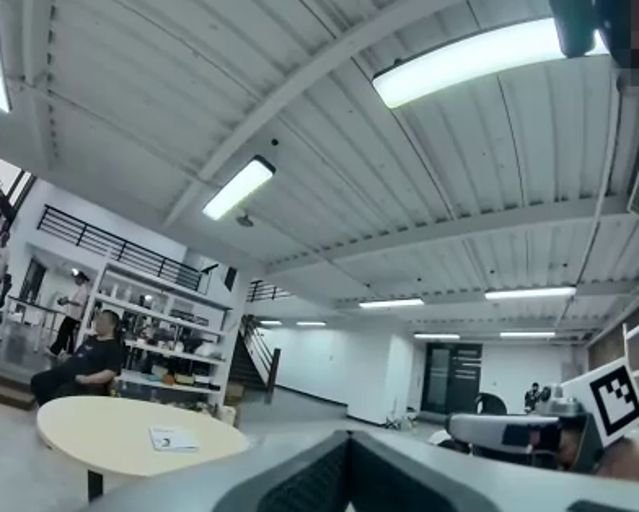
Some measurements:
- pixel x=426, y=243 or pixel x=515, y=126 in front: pixel x=515, y=126
